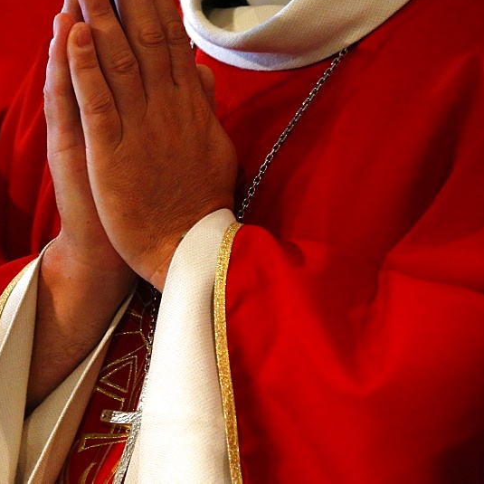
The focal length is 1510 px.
open gripper how much for the silver neck chain located at (287, 134)?
=> 0.4 cm
Please tell me the depth of the silver neck chain located at (287, 134) as seen from the camera.
=> 82.2 cm
